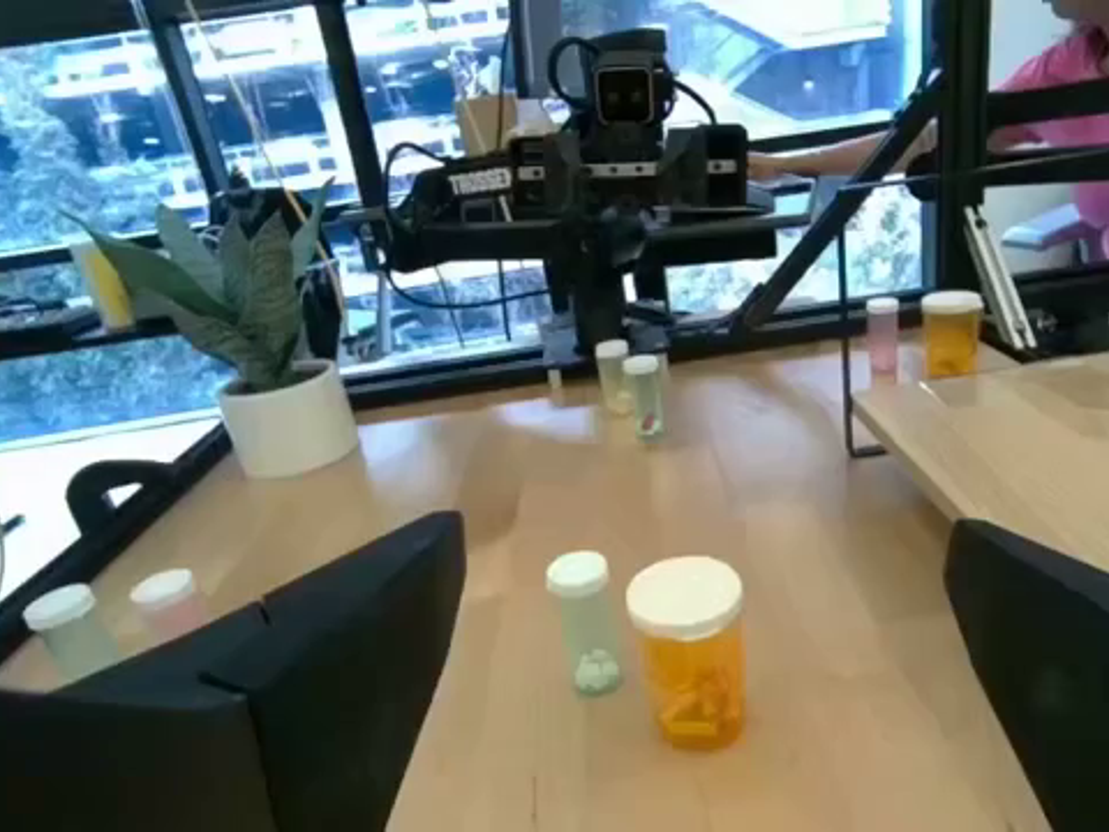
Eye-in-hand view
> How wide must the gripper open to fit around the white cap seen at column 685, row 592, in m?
0.044 metres
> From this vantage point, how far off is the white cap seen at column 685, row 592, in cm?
29.6 centimetres
